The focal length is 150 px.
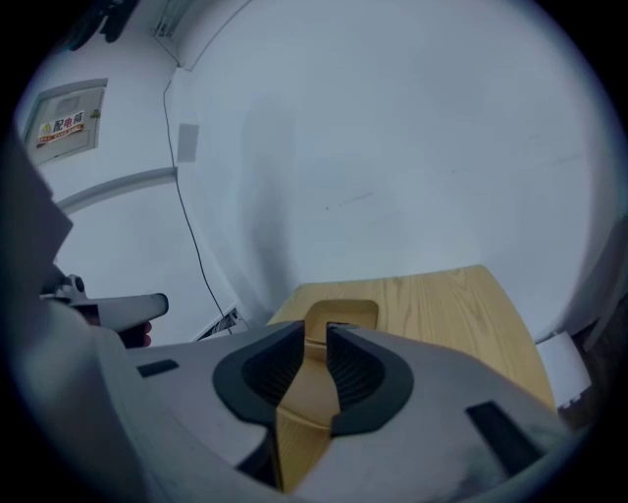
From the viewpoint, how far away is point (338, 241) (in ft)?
1.42

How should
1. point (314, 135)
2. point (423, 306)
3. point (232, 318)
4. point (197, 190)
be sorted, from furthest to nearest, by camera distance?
1. point (232, 318)
2. point (197, 190)
3. point (314, 135)
4. point (423, 306)

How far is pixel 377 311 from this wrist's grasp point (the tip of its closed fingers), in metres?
0.23

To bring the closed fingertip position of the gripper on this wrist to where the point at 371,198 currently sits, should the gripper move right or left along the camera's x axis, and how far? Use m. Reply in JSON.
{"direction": "right", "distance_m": 0.145}

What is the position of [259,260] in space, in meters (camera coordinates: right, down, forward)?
(-0.249, 0.049, 0.637)

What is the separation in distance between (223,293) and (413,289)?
2.746 feet

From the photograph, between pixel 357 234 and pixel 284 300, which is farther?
pixel 284 300

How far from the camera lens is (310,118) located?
31.4 cm

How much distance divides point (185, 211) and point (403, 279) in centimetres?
96.2

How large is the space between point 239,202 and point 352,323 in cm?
58.0

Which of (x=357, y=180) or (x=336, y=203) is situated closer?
(x=357, y=180)

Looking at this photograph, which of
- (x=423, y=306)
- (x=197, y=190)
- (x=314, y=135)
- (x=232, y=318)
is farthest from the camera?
(x=232, y=318)

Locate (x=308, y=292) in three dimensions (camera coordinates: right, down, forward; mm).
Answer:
(-23, 148, 505)

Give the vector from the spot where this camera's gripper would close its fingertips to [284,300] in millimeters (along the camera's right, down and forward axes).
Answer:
(-143, 188, 575)

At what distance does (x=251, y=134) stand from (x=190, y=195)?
1.573 ft

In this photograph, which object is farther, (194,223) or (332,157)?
(194,223)

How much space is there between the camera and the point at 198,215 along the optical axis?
24.72 inches

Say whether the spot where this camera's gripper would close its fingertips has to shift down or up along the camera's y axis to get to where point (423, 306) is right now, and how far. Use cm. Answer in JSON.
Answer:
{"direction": "down", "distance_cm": 6.8}

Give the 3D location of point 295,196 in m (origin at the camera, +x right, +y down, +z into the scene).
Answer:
(-0.059, -0.160, 0.432)

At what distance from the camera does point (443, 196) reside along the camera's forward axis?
0.863 ft

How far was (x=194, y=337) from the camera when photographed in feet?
1.76

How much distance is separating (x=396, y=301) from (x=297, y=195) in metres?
0.39

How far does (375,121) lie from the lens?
0.26 metres

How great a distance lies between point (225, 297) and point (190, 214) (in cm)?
46.6

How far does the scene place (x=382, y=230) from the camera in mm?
361

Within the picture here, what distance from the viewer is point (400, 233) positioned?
342 millimetres

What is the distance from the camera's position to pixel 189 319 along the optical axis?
541 millimetres
